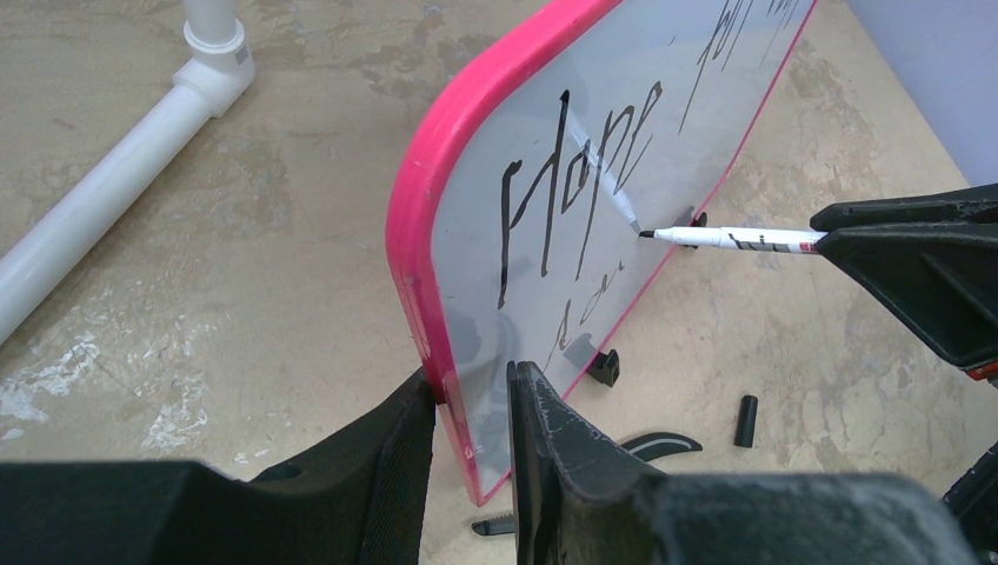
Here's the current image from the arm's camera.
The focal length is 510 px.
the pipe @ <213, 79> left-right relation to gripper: left
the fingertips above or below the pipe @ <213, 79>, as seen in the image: below
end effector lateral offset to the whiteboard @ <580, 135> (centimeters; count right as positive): +2.5
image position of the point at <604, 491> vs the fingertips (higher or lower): lower
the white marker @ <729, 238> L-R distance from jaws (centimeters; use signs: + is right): +10.8
